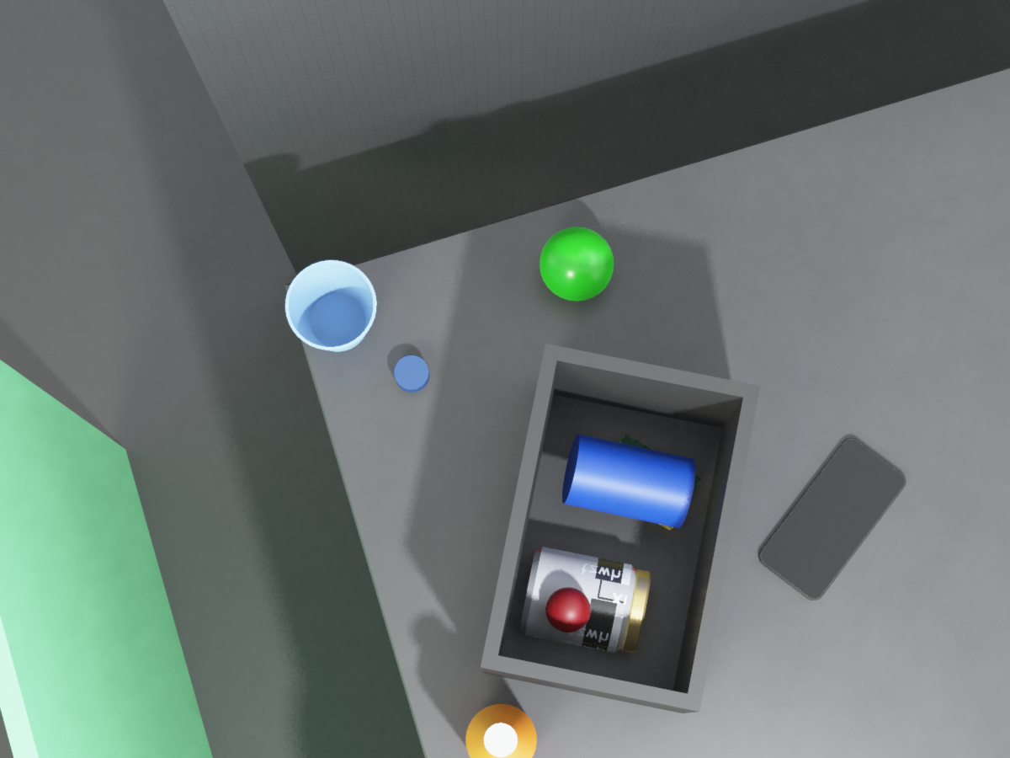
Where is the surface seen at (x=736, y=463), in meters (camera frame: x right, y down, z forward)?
(0.210, 0.077, 2.086)

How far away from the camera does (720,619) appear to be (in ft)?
7.494

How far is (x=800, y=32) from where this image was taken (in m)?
2.614

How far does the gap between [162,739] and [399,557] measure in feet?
1.642

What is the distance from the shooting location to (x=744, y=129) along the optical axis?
3.004 metres

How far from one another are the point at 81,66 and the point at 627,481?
1.313m

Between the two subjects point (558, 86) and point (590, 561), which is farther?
point (558, 86)

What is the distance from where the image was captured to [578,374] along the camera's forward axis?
215.5 centimetres

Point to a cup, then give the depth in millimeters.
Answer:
[331, 306], 2330 millimeters

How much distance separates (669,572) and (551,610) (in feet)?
0.576

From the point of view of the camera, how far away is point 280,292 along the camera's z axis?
3.101 metres

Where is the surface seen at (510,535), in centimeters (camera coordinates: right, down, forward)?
(0.5, 14.1, 207.8)

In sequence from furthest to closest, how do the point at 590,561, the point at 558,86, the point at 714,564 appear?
the point at 558,86, the point at 590,561, the point at 714,564

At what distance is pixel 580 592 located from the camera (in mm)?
2171

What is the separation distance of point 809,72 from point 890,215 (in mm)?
507

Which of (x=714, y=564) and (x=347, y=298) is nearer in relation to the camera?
(x=714, y=564)

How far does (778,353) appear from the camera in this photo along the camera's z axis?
7.626 ft

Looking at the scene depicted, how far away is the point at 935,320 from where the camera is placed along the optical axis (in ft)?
7.639

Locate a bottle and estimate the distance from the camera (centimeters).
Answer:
(501, 733), 206.1 centimeters
